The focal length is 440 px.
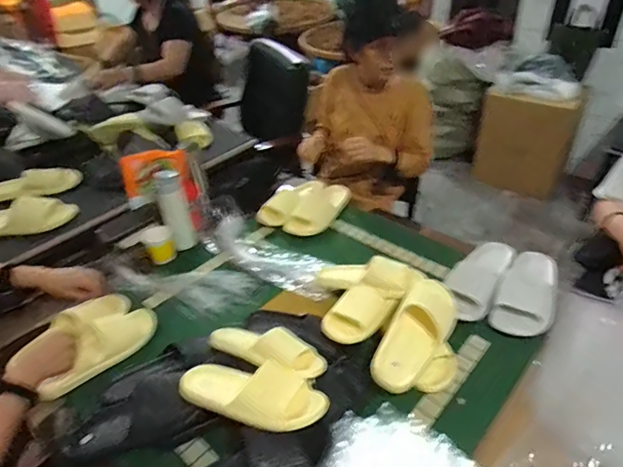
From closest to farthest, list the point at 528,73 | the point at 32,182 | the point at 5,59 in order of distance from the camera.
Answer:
the point at 32,182, the point at 5,59, the point at 528,73

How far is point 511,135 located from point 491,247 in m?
1.395

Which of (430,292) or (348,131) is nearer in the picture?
(430,292)

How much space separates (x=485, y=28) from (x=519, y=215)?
93.6 centimetres

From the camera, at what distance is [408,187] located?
57.02 inches

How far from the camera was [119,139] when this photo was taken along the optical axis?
1.415 m

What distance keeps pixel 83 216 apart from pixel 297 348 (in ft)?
2.493

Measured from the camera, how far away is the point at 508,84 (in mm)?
2088

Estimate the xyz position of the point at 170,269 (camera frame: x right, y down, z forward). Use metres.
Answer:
(-0.368, 0.093, 1.174)

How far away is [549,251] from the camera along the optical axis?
2181mm

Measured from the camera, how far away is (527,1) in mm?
1988

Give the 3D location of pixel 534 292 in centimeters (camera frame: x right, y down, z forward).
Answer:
(46.7, 12.4, 91.8)

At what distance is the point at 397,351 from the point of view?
807 mm

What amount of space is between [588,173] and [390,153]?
1.414 metres

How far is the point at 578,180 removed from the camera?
2.156 metres

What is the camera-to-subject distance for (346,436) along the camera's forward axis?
0.710 metres

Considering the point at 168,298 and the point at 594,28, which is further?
the point at 594,28

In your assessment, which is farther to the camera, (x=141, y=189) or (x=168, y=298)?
(x=141, y=189)

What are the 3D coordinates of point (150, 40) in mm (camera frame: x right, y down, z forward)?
(-723, -868, 2024)

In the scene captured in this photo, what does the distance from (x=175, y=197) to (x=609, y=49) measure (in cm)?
195.0

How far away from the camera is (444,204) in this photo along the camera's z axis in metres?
2.313

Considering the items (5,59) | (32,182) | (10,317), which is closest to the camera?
(10,317)

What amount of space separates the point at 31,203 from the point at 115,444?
0.692m
